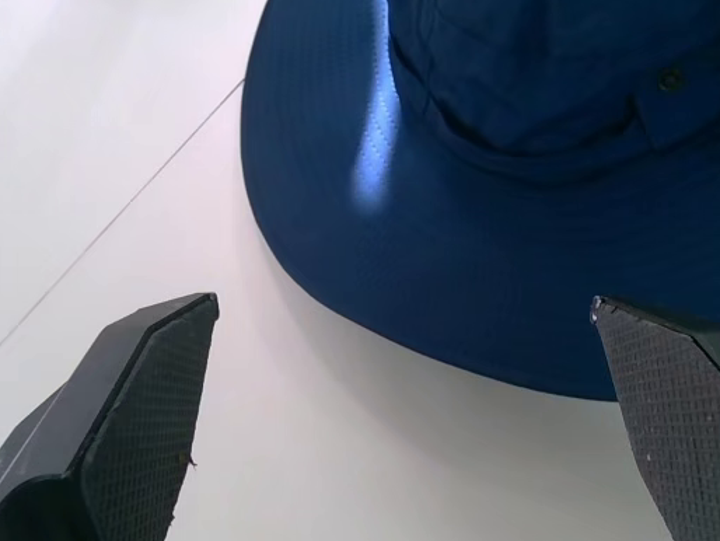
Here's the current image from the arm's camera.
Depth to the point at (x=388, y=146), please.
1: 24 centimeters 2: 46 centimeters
1: 24 centimeters
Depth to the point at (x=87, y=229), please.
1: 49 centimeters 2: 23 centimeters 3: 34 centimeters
3: 34 centimeters
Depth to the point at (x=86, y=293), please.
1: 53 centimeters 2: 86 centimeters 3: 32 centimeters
3: 32 centimeters
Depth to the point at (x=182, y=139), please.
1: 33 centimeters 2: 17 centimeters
1: 33 centimeters
